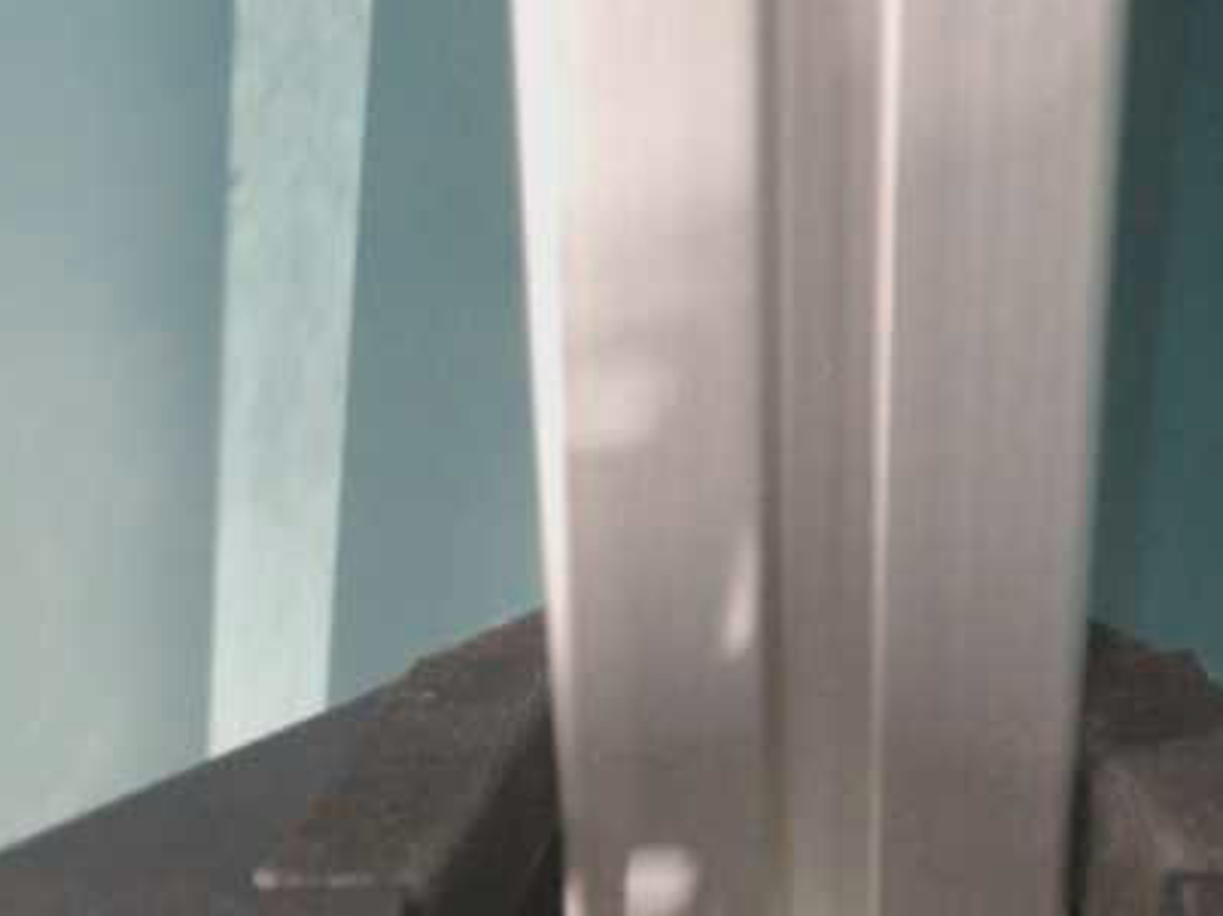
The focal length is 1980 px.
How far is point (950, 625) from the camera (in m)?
0.11
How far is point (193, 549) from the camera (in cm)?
20.0
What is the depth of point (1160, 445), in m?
0.20
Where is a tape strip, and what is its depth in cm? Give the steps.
Position in the image: (293, 299)
Edge pixels: (223, 296), (354, 302)
Span in the image = √((354 - 223)² + (302 - 296)²) = 131 px
Real span ≈ 1.2 cm
Depth = focal length · real span / span in the image = 1980 · 1.2 / 131 = 18.1 cm
